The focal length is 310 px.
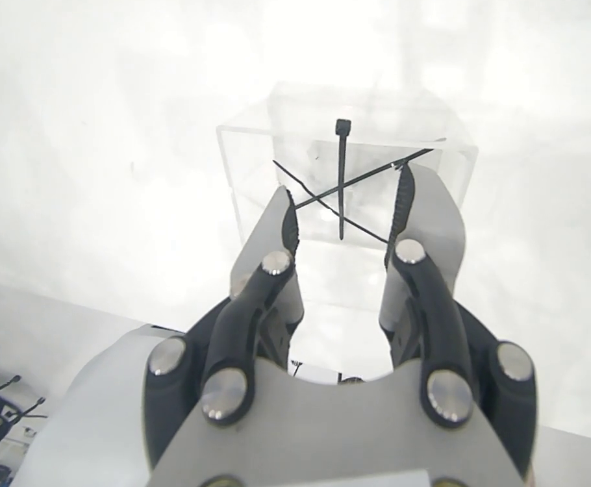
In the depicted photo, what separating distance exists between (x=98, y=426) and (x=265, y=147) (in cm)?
46.6

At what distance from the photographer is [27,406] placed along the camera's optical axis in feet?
11.22

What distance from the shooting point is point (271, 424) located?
6.3cm

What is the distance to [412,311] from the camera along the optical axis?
2.71 inches

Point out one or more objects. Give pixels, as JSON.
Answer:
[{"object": "small clear box", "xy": [238, 171]}]

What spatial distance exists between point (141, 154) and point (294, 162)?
0.09m

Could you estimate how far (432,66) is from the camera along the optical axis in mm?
100

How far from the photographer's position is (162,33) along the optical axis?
12.8 centimetres

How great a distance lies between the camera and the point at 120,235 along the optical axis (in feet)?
0.79

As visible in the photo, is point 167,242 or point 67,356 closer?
point 167,242

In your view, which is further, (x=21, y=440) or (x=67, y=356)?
(x=21, y=440)

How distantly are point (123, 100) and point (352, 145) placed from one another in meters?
0.12

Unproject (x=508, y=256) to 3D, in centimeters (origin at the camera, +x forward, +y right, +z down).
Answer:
(14.8, 12.0, 0.8)

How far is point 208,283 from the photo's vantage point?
0.818 ft

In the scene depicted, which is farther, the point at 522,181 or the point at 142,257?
the point at 142,257

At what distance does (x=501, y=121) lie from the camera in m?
0.10

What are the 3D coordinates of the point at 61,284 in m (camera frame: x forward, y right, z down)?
(0.313, -0.205, 0.031)

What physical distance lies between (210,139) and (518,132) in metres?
0.15
